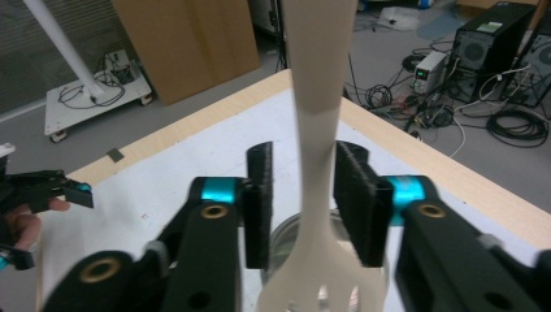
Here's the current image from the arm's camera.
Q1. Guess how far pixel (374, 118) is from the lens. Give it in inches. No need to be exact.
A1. Around 21 inches.

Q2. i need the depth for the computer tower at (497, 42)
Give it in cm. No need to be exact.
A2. Around 126 centimeters.

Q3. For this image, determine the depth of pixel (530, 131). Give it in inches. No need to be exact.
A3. Around 50 inches.

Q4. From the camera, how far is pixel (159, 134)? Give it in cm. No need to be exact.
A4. Around 60 centimeters.

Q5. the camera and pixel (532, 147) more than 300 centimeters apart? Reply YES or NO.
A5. NO.

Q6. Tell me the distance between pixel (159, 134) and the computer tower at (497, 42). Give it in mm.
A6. Around 1486 millimeters.

